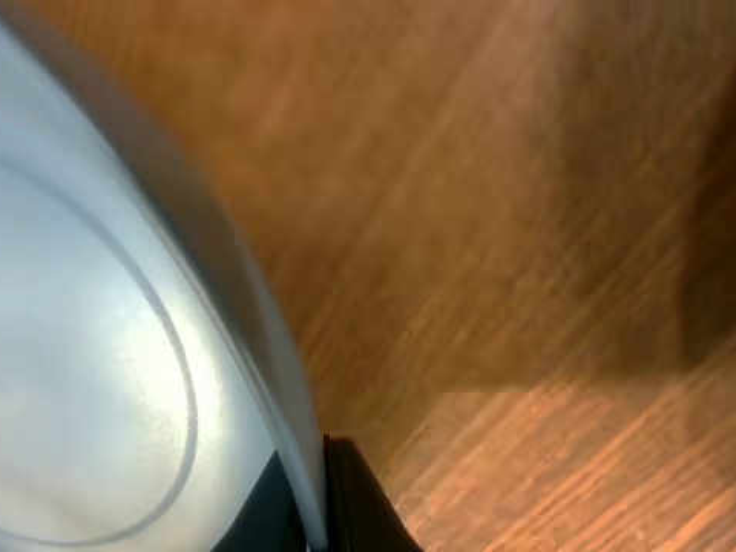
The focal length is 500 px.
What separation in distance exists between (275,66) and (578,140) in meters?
0.06

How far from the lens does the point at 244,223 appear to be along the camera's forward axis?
0.10 m

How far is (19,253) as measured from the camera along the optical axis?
104 millimetres

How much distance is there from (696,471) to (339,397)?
78 millimetres

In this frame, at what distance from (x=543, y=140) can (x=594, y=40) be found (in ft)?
0.06

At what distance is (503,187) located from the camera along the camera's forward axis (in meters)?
0.10

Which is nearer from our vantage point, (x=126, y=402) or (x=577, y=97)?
(x=577, y=97)

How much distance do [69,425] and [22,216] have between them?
5.1 cm

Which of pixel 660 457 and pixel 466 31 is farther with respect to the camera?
pixel 660 457

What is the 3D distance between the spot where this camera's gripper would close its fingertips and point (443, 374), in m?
0.03

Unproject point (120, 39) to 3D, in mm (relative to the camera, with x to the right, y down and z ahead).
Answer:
(-48, -46, 92)

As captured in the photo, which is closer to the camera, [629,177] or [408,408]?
[629,177]

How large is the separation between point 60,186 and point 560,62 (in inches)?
3.90

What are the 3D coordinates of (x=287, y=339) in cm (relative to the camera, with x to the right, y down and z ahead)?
(-1.8, 1.4, 10.8)

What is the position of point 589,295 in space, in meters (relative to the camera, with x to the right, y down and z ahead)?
(0.043, 0.004, 0.100)

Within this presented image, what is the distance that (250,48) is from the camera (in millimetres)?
91

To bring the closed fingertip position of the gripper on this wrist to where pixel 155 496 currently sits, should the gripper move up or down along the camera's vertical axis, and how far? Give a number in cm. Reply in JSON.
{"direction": "down", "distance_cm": 2.0}

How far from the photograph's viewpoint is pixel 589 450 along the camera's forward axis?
0.368ft

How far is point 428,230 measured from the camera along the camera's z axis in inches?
3.90

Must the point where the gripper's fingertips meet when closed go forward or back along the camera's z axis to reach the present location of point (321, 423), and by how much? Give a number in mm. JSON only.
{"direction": "forward", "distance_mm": 23}

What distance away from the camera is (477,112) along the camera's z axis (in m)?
0.09

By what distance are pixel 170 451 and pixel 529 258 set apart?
0.299 feet

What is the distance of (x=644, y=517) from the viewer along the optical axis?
0.12m

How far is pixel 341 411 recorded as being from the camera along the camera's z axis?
11.6 centimetres

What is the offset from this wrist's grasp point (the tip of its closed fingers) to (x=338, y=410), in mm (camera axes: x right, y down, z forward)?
(1, -3, 21)
